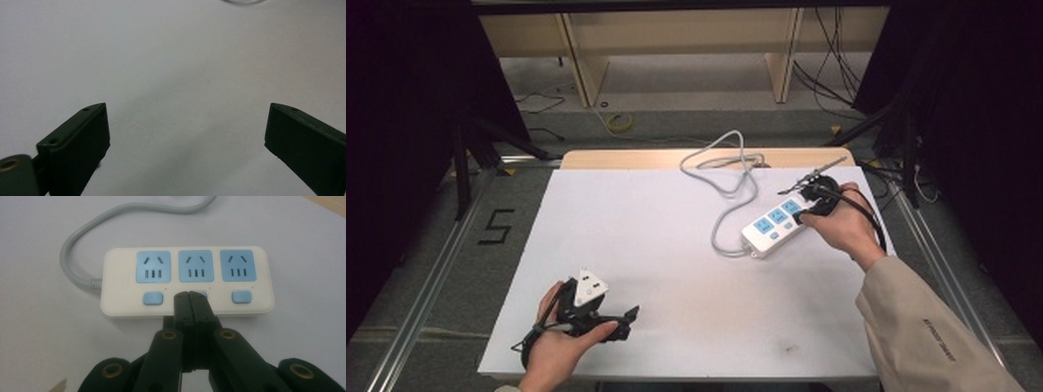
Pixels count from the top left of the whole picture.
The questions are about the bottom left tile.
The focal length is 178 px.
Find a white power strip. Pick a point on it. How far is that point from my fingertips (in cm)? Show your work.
Where the fingertips would meet: pixel (186, 304), depth ~ 11.2 cm
White power strip: pixel (185, 279), depth ~ 17.2 cm
Forward = object depth - fingertip depth = 17.2 - 11.2 = 6.0 cm
Right of the fingertips ~ 0.4 cm
Down from the fingertips ~ -2.0 cm
Straight-line distance = sqrt(forward**2 + right**2 + down**2) = sqrt(6.0**2 + 0.4**2 + (-2.0)**2) = 6.3 cm
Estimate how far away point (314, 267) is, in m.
0.21
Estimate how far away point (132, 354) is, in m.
0.18
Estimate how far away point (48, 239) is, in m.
0.22
